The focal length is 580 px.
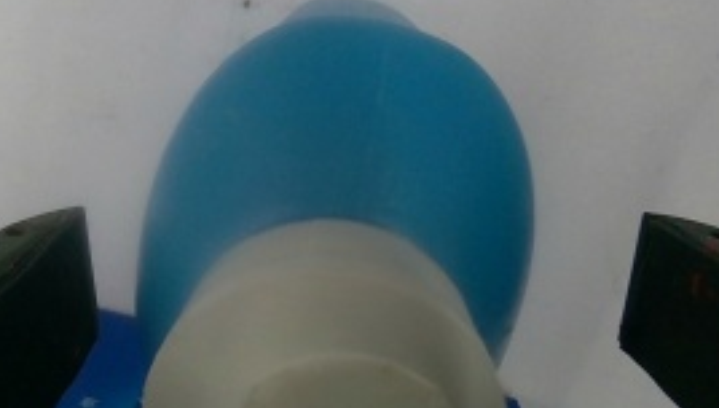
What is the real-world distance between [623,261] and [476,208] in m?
0.214

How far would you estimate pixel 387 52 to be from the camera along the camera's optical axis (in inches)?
2.87

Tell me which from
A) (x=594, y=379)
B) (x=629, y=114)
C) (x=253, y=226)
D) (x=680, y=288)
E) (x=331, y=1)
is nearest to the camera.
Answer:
(x=253, y=226)

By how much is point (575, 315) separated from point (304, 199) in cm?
23.3

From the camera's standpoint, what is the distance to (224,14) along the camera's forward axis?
0.219 meters

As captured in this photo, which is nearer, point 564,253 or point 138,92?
point 138,92

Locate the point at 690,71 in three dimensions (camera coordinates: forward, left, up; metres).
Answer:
(0.235, -0.126, 0.051)

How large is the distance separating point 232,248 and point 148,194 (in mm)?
194

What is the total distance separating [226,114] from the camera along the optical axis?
0.071 metres

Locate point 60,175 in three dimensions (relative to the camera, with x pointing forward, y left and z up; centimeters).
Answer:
(23.7, 12.8, 1.2)

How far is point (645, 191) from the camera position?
25.1cm

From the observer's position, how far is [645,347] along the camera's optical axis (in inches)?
3.75

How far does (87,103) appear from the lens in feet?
0.746

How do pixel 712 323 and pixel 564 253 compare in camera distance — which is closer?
pixel 712 323

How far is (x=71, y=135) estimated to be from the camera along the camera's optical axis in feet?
0.758

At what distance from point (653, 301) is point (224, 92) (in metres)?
0.071

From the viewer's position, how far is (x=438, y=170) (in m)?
0.068

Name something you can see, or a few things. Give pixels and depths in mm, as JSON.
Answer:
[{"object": "blue bottle", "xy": [339, 159], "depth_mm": 65}]
